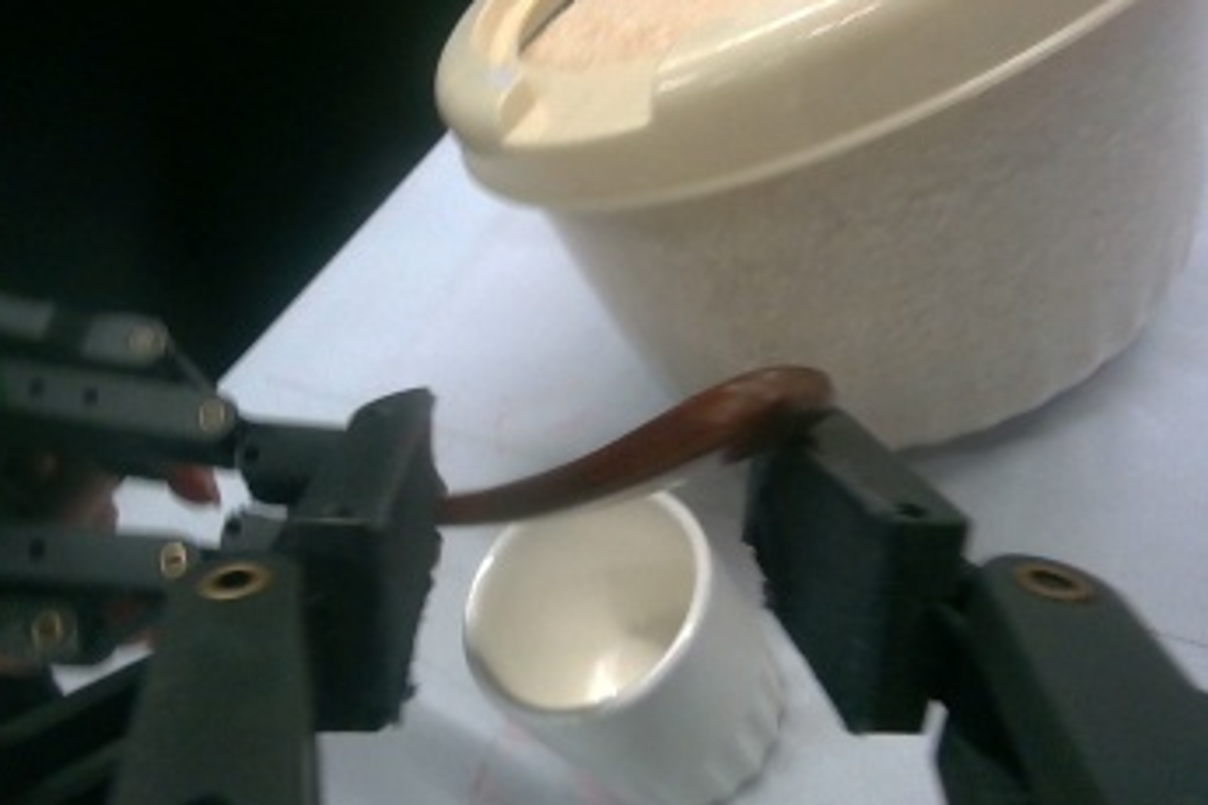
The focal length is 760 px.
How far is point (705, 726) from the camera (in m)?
0.169
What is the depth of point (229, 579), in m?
0.071
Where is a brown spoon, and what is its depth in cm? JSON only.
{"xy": [751, 414], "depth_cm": 8.1}
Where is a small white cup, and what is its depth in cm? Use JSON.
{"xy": [614, 631], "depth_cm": 22.4}
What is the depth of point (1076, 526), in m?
0.196
